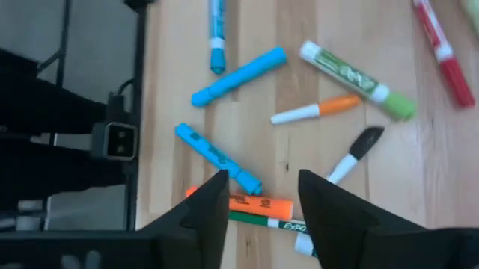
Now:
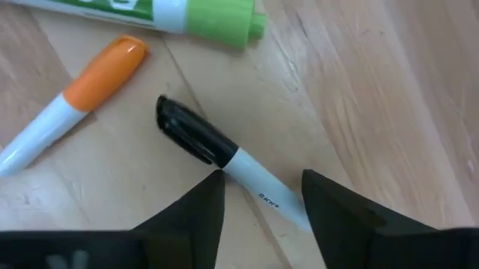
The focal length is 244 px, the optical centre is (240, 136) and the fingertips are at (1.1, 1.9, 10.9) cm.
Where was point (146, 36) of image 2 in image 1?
[359, 98]
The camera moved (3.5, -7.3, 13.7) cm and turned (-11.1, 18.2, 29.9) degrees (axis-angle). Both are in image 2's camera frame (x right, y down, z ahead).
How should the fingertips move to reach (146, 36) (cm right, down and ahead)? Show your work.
Same point in image 1: (359, 98)
Lens distortion: small
With the camera's turn undone = (359, 98) rotated by (11.1, -18.2, -29.9) degrees = (236, 19)
Parallax in x = 236 − 146 = 90 px
Pixels from centre = 236 − 240 = -4 px
Depth = (focal length × move right − pixels from centre × move ahead) ÷ parallax = (244 × 3.5 − (-4) × 13.7) ÷ 90 = (854 − (-54.8)) ÷ 90 = 908.8 ÷ 90 = 10.1 cm
Right of the camera = (x − centre x) × depth ÷ focal length = (146 − 240) × 10.1 ÷ 244 = -3.9 cm
Down from the camera = (y − centre y) × depth ÷ focal length = (36 − 136) × 10.1 ÷ 244 = -4.1 cm
From the fingertips = (right, down, depth) − fingertips = (-3.9, -4.1, 10.1) − (1.1, 1.9, 10.9) = (-5.0, -6.0, -0.8) cm
Between the fingers? no
